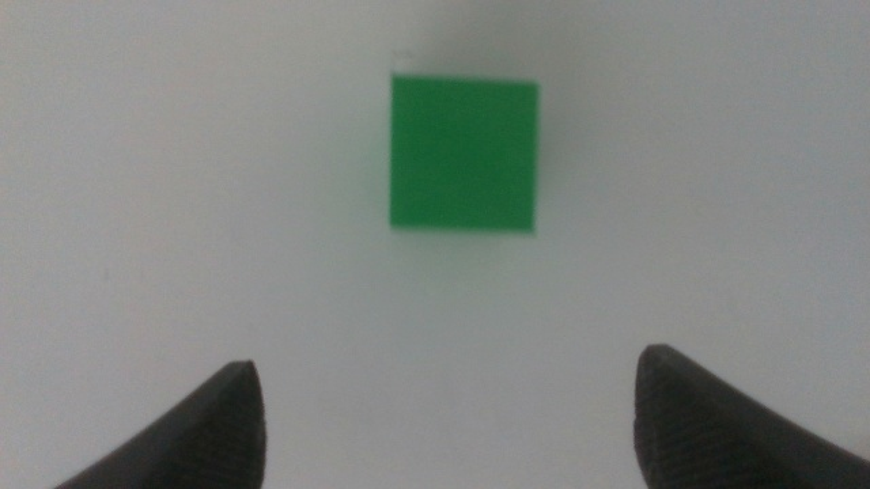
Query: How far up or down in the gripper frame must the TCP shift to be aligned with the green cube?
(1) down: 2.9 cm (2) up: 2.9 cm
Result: 2
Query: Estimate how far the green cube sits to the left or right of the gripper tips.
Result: right: 0.5 cm
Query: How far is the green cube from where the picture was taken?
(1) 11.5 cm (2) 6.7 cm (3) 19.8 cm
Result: 3
